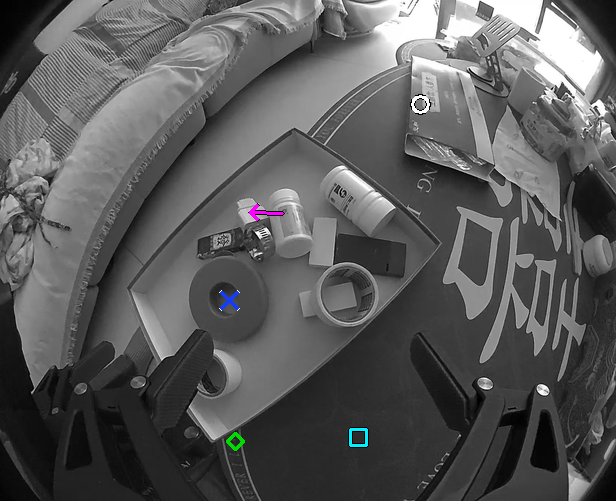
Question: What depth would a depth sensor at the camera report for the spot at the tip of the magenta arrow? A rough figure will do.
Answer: 23 cm.

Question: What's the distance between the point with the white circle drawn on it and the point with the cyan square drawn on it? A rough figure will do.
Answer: 41 cm.

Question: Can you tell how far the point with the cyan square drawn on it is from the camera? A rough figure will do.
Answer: 18 cm.

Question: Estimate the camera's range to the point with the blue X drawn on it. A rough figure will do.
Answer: 23 cm.

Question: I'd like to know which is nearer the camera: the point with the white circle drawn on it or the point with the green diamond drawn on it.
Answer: The point with the green diamond drawn on it.

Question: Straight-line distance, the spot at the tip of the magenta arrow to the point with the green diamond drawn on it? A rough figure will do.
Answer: 25 cm.

